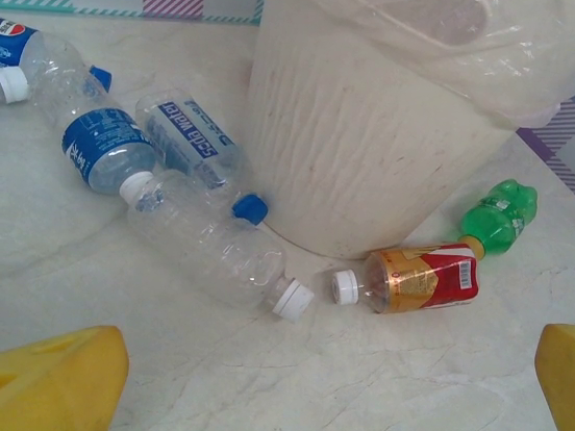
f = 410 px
To swap the places of the red-and-gold labelled bottle at pixel 399,280 and the blue cap at pixel 251,208, which way in the image must the blue cap at pixel 251,208 move, left or right?
Right.
Should the operator aim the camera further right or left to frame the green bottle at pixel 492,226 in the middle?
Right.
Suppose the green bottle at pixel 492,226 was accidentally set down in the blue cap at pixel 251,208's spot. To return it, should it go right or left in this view?
Right.
